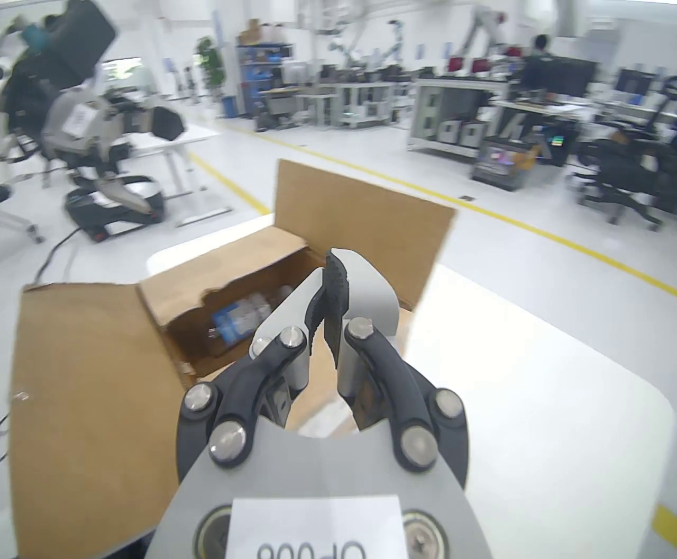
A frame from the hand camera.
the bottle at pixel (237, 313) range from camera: 44.0 centimetres
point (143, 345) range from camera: 26.1 centimetres
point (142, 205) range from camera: 27.3 centimetres
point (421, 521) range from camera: 4.8 centimetres
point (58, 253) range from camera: 177.5 centimetres
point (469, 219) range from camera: 202.7 centimetres
